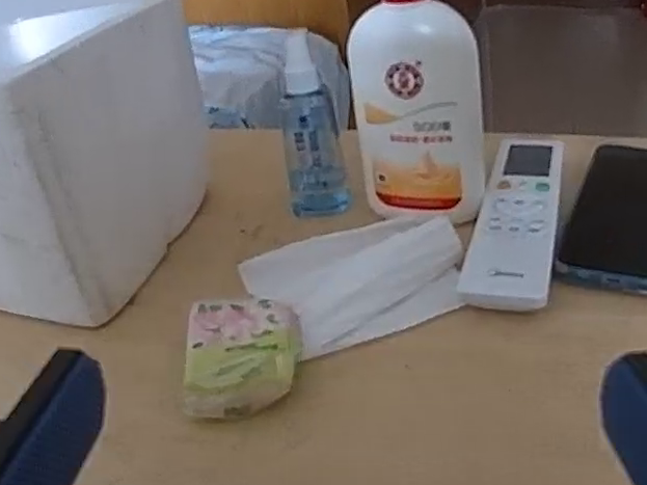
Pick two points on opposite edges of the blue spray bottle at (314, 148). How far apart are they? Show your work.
Physical size ≈ 13.0 cm
Edge pixels: (299, 29), (323, 215)
Size in pixels = √((323 − 299)² + (215 − 29)²) = 188 px
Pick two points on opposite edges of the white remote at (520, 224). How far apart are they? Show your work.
Physical size ≈ 4.8 cm
Edge pixels: (477, 219), (556, 229)
Size in pixels = √((556 − 477)² + (229 − 219)²) = 80 px
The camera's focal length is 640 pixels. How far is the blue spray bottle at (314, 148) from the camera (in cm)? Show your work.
Depth = focal length × physical size / size in pixels = 640 × 13.0 / 188 = 44.3 cm
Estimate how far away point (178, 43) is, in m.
0.429
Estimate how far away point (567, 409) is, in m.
0.266
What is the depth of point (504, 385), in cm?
28.6
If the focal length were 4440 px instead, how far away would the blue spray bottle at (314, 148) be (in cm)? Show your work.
Depth = focal length × physical size / size in pixels = 4440 × 13.0 / 188 = 307.0 cm
